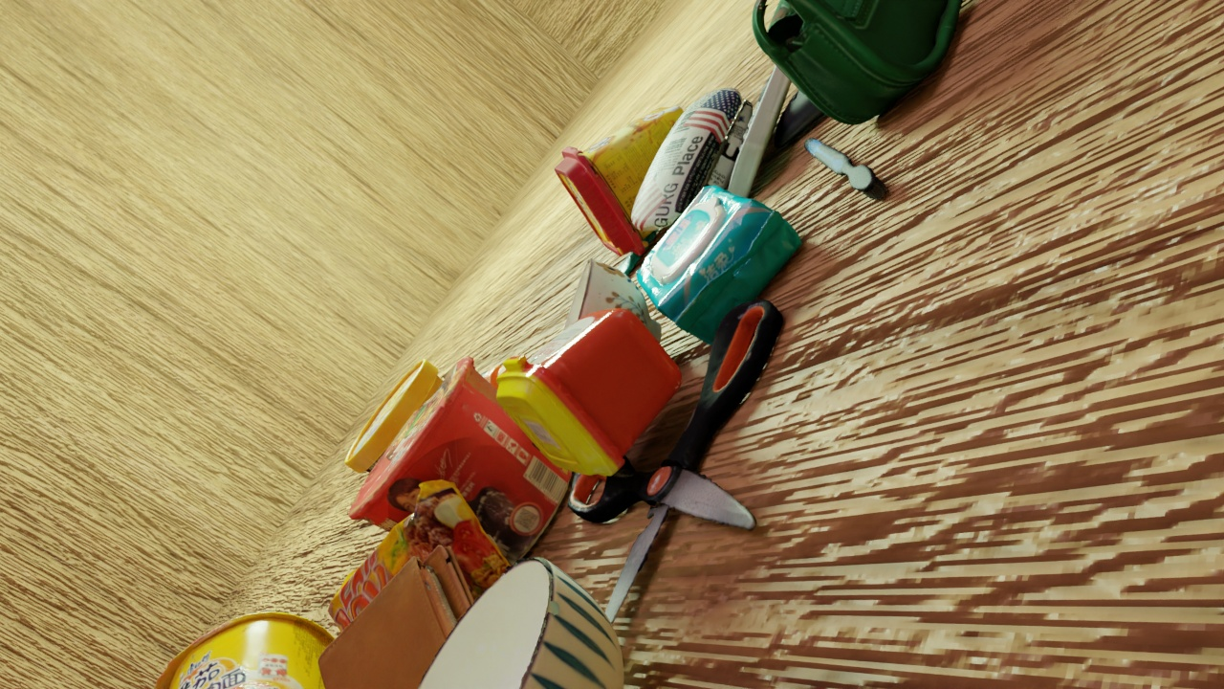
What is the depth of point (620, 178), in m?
0.788
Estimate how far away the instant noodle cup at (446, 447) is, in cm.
62.2
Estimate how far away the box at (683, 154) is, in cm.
74.6
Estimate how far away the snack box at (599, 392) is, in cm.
50.1
